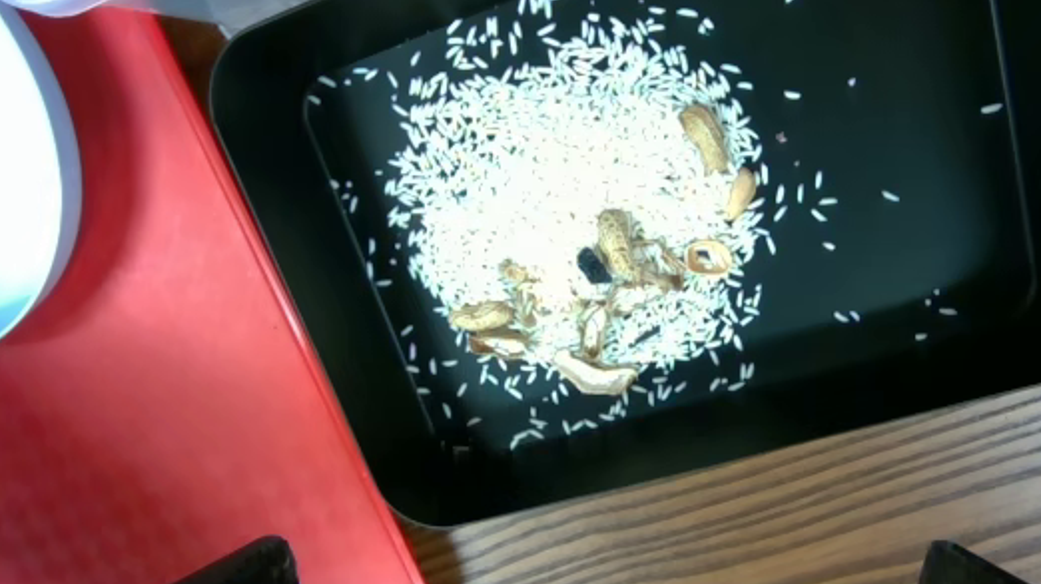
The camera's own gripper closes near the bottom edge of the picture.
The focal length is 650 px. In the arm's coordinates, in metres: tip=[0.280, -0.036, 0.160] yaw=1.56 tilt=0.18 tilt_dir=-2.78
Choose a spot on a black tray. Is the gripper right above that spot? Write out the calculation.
Black tray: pixel (1000, 244)
Spot straight below the gripper: (636, 315)
Gap right in the image ≈ 0.134 m
Gap up in the image ≈ 0.030 m
Image right, in the arm's axes = (cos(yaw), sin(yaw)) = (cos(1.56), sin(1.56)) = (0.011, 1.000)
Image up, in the arm's axes = (-sin(yaw), cos(yaw)) = (-1.000, 0.011)
Move = gap right · image right + gap up · image up = 0.134 · (0.011, 1.000) + 0.030 · (-1.000, 0.011) = (-0.029, 0.134) m
Target = tip + move = (0.280, -0.036) + (-0.029, 0.134) = (0.251, 0.098) m
Length of the move = √((-0.029)² + 0.134²) = 0.137 m
Lined up (within 0.02 m)? 0.137 ≥ 0.02, so no
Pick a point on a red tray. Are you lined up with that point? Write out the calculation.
Red tray: pixel (166, 451)
Spot straight below the gripper: (636, 315)
Gap right in the image ≈ -0.215 m
Gap up in the image ≈ -0.072 m
Image right, in the arm's axes = (cos(yaw), sin(yaw)) = (cos(1.56), sin(1.56)) = (0.011, 1.000)
Image up, in the arm's axes = (-sin(yaw), cos(yaw)) = (-1.000, 0.011)
Move = gap right · image right + gap up · image up = -0.215 · (0.011, 1.000) + (-0.072) · (-1.000, 0.011) = (0.070, -0.216) m
Target = tip + move = (0.280, -0.036) + (0.070, -0.216) = (0.350, -0.252) m
Length of the move = √(0.070² + (-0.216)²) = 0.227 m
Lined up (within 0.02 m)? 0.227 ≥ 0.02, so no
